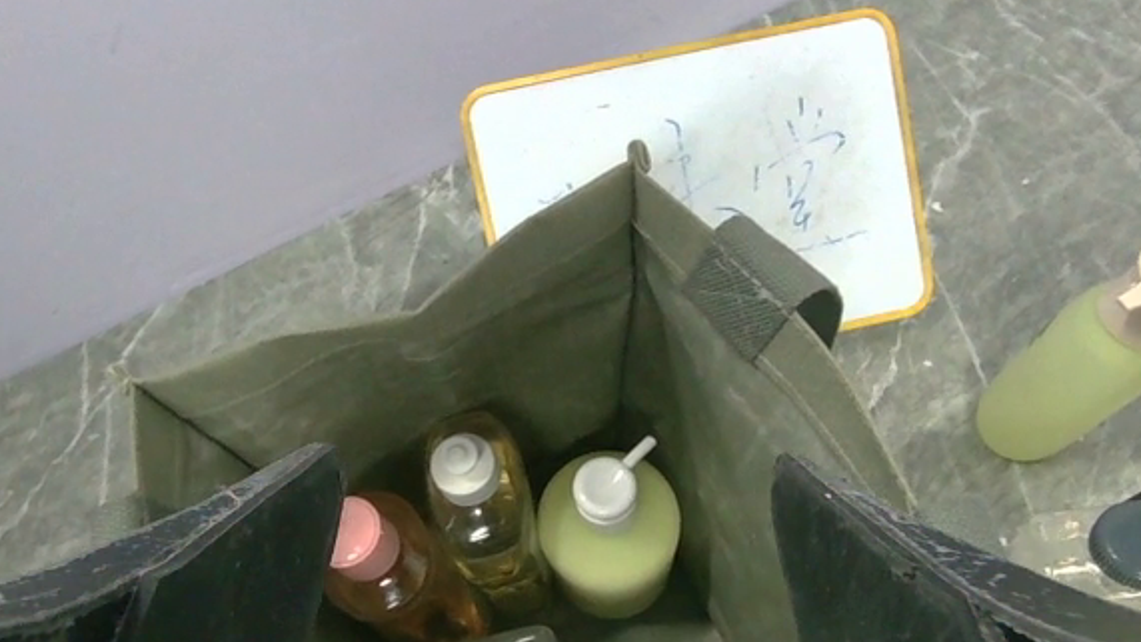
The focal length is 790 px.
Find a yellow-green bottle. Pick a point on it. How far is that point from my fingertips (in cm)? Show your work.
Where the fingertips would meet: pixel (567, 466), depth ≈ 14.9 cm
Yellow-green bottle: pixel (1120, 337), depth ≈ 40.6 cm
Forward = object depth − fingertip depth = 40.6 − 14.9 = 25.7 cm
Right of the fingertips ≈ 29.2 cm
Down from the fingertips ≈ -3.5 cm
Straight-line distance = √(forward² + right² + down²) = √(25.7² + 29.2² + (-3.5)²) = 39.1 cm
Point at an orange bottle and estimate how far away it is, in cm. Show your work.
Location: (392, 581)
Opposite edges: (350, 613), (438, 550)
Size in the image = √((438 − 350)² + (613 − 550)²) = 108 px
Actual size ≈ 4.9 cm
Distance from the camera = focal length × actual size ÷ size in the image = 790 × 4.9 ÷ 108 = 35.8 cm
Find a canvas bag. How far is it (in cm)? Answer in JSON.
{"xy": [618, 321], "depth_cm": 38.0}
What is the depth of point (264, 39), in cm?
50.9
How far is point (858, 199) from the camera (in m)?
0.541
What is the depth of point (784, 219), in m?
0.540
